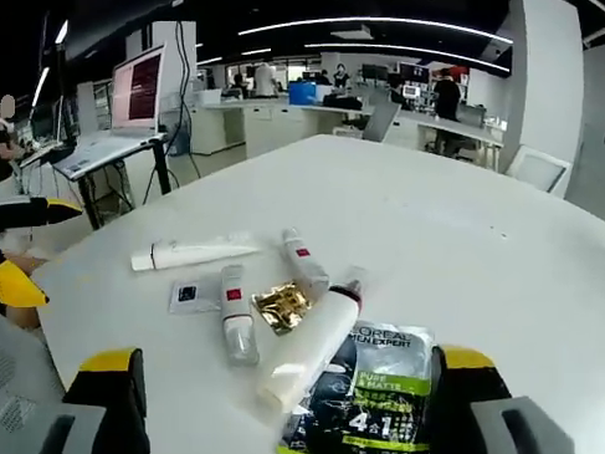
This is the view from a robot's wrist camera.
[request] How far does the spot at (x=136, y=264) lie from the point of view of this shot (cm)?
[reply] 30.5 cm
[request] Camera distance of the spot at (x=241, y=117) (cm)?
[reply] 367.2 cm
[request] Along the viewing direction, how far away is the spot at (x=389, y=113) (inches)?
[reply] 72.5 in
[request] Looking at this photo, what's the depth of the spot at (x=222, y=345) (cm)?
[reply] 23.3 cm
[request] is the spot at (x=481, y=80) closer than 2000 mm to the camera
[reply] nope
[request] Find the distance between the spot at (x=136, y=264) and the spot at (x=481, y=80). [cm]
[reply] 653.1 cm
